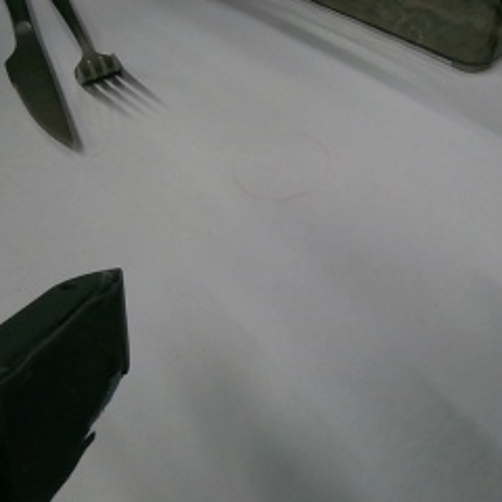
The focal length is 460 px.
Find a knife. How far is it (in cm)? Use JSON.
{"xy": [28, 67], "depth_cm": 24.4}
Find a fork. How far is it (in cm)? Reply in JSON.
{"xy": [99, 67], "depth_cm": 23.6}
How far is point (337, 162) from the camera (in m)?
0.18
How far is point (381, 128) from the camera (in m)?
0.19
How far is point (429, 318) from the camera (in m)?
0.14
